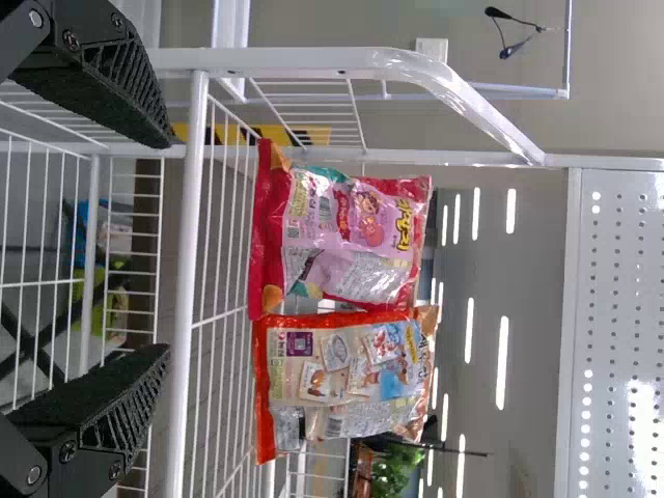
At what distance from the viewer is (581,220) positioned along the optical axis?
0.477 m

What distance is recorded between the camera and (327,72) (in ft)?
0.868

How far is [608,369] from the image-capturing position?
0.469 m

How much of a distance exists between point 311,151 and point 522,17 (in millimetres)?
1370

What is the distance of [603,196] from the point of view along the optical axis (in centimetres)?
47.3

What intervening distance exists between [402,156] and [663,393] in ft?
1.337

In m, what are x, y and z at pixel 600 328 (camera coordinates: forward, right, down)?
(0.471, 0.314, 0.097)

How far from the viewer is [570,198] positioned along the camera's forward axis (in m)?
0.479

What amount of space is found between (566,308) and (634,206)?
0.141 metres

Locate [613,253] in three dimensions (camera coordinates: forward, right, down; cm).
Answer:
(47.1, 32.9, 1.0)

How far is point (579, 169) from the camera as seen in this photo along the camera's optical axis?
1.569 ft

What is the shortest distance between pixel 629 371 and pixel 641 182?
0.725 ft

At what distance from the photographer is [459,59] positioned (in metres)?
1.497

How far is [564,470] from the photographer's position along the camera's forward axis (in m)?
0.475

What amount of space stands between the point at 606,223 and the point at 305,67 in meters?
0.409

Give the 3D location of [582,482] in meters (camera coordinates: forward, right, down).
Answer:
(0.472, 0.294, 0.279)

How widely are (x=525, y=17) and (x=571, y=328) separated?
4.620 feet

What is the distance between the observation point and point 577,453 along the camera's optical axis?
0.473 metres
